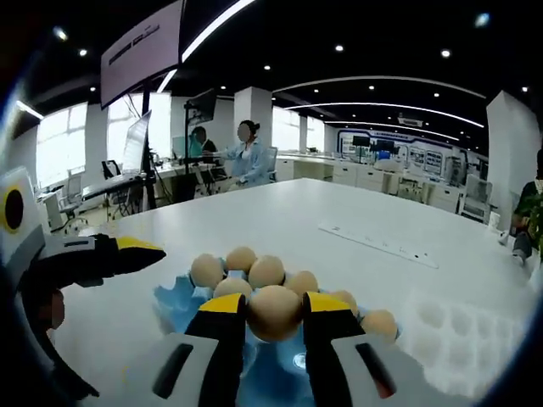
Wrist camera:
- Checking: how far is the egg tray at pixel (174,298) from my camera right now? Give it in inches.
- 6.8 in, roughly.
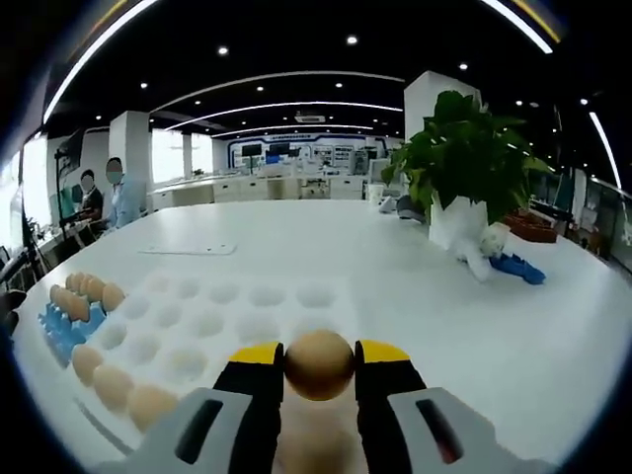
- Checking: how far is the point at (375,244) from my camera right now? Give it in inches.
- 17.8 in, roughly.
